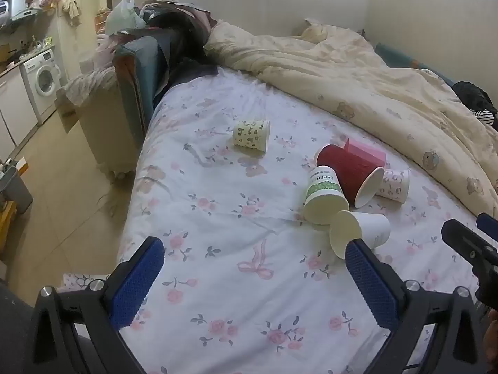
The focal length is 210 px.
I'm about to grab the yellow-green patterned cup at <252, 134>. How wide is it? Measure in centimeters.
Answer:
Roughly 7.6 cm.
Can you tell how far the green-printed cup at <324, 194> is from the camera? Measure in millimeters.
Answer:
Roughly 300 mm.
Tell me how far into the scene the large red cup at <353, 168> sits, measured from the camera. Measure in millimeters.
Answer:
Roughly 343 mm.
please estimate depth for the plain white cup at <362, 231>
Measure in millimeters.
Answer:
Roughly 244 mm.
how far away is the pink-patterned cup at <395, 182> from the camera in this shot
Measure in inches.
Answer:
Roughly 13.7 in.
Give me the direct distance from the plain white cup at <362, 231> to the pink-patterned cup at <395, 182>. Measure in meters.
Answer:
Roughly 0.179 m.
